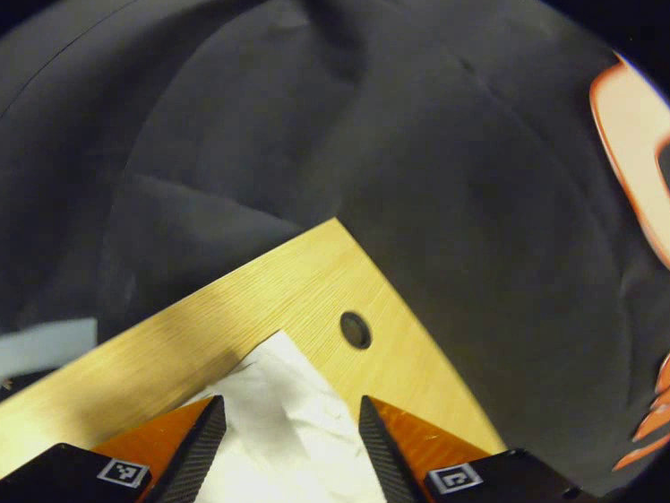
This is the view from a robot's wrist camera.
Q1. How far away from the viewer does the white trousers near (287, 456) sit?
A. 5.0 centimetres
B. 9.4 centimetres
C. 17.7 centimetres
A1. C

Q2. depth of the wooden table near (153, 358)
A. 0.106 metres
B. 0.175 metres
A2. B

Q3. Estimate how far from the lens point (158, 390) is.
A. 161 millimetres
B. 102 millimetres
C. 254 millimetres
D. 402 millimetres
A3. A

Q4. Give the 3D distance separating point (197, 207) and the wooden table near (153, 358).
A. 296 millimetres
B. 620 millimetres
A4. A

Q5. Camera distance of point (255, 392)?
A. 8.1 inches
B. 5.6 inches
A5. A

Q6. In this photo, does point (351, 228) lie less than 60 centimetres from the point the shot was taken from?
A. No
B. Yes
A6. B

